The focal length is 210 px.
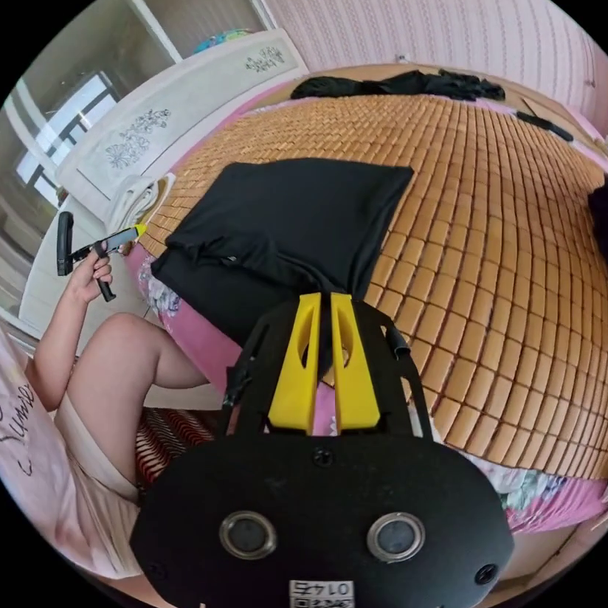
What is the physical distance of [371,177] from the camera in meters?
0.31

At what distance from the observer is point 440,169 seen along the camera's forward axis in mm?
270

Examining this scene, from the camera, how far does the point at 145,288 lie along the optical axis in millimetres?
477

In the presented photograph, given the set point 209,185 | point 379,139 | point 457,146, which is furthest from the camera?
point 209,185

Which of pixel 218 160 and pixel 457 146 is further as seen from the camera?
pixel 218 160

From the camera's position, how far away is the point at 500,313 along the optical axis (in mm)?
165

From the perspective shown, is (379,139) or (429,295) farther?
(379,139)

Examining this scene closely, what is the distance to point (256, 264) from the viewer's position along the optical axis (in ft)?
1.01

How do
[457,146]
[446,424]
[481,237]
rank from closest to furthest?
1. [446,424]
2. [481,237]
3. [457,146]

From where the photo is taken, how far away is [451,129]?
30.4cm

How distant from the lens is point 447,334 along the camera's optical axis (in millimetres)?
184

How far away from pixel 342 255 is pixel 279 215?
15.4 cm

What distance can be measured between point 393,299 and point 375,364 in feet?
0.56

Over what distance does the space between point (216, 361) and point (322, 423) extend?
182 millimetres

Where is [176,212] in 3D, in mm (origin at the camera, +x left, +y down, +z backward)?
(413, -282, -559)

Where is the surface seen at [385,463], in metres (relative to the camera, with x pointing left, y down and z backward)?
(-0.020, 0.041, -0.042)

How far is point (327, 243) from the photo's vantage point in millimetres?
282

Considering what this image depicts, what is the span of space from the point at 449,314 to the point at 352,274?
0.12 m

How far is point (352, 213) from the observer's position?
0.29 m

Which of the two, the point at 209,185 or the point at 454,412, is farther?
the point at 209,185

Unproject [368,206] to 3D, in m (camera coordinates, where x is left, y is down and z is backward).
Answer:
(-0.096, -0.147, -0.282)

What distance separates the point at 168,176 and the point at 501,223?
1109 millimetres

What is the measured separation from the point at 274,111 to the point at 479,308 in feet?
3.74
